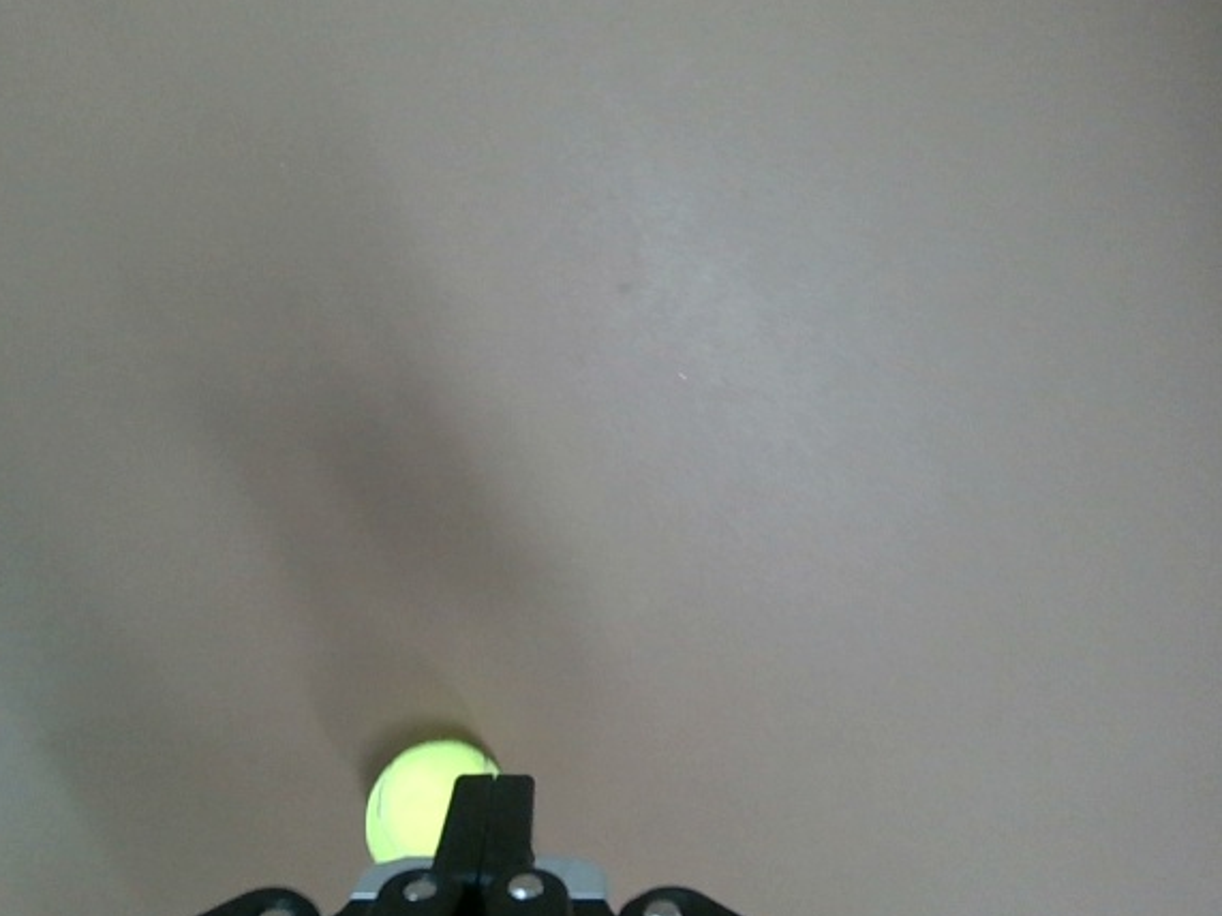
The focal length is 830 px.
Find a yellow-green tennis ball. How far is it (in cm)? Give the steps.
Location: (411, 795)
Opposite edges: (373, 857), (463, 743)
Size in pixels = √((463 − 373)² + (857 − 743)²) = 145 px
Actual size ≈ 6.3 cm
Depth = focal length × actual size ÷ size in pixels = 830 × 6.3 ÷ 145 = 36.1 cm
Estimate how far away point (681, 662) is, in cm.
38.6
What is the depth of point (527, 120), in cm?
34.2
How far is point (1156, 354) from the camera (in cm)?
35.2
